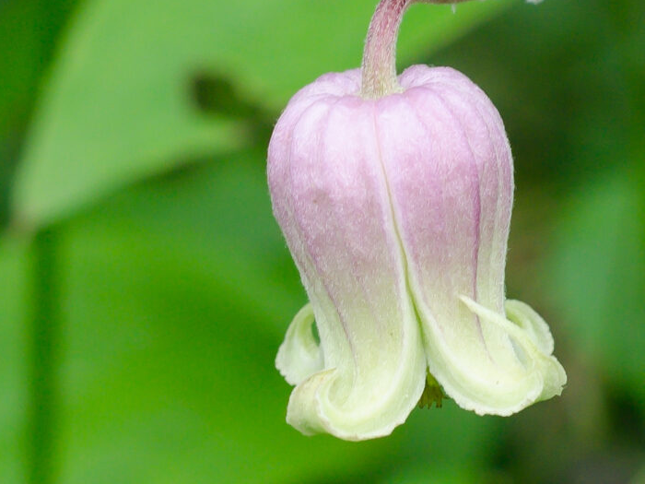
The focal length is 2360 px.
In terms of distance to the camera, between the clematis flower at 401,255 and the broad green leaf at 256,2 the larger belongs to the broad green leaf.
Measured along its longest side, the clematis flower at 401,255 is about 2.1 cm.
